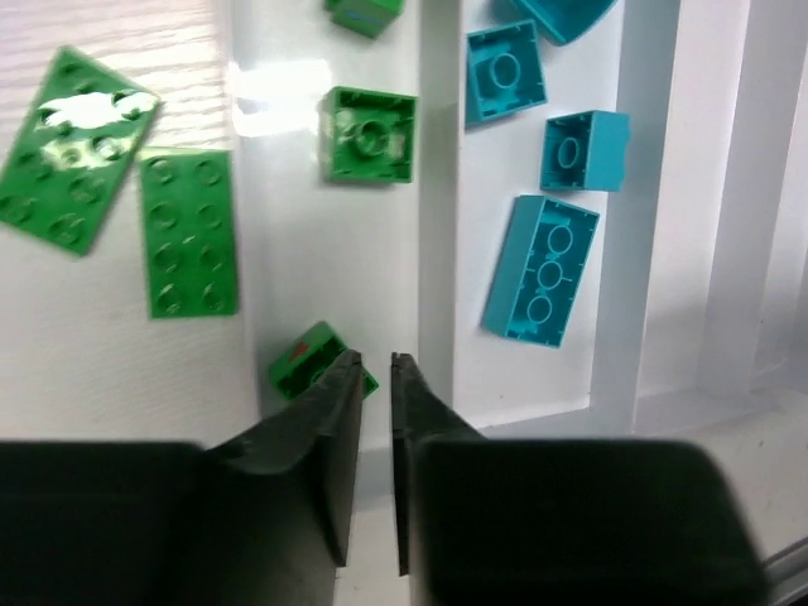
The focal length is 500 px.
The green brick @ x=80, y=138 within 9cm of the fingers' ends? No.
